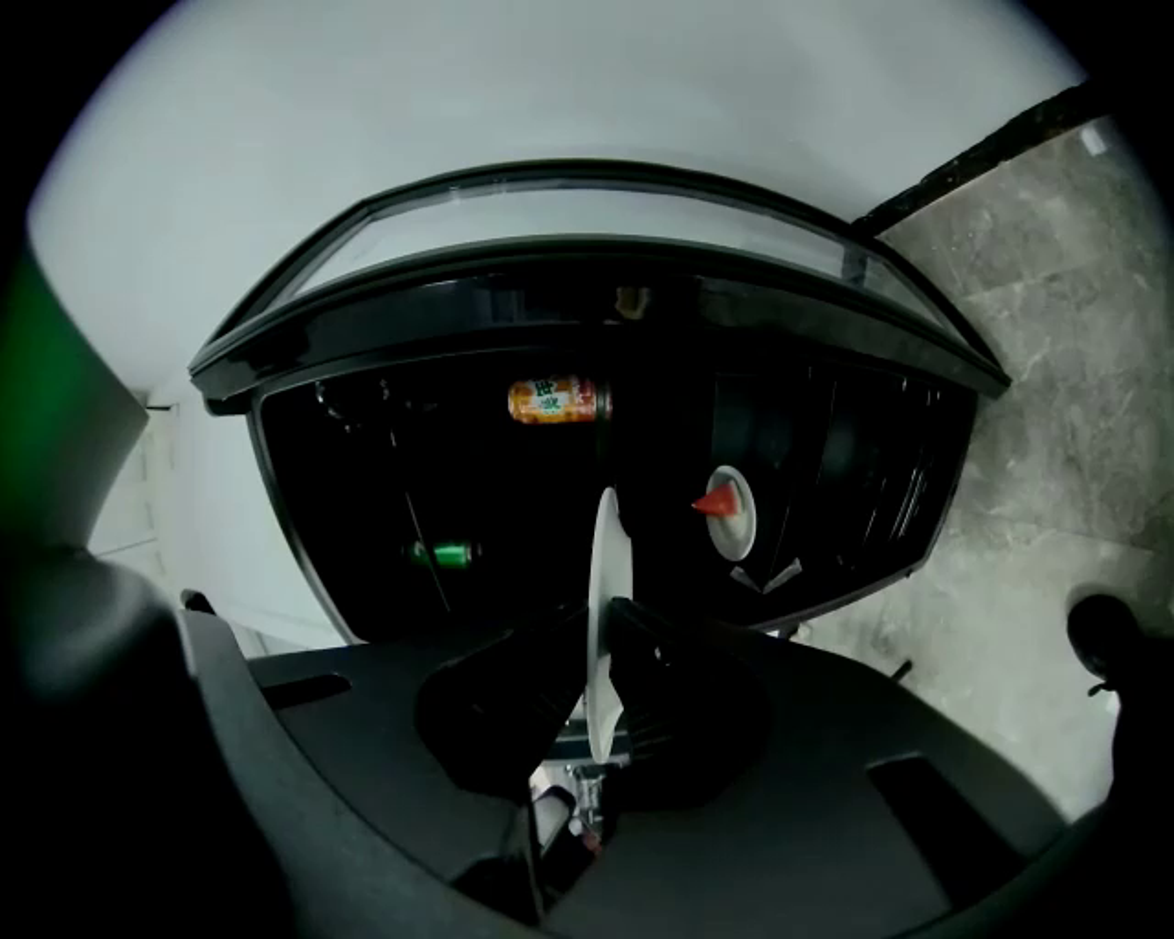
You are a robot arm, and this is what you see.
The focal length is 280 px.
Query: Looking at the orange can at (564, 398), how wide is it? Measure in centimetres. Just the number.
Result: 5.5
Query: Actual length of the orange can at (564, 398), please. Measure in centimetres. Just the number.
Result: 12.2
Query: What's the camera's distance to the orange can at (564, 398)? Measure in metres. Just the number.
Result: 0.322
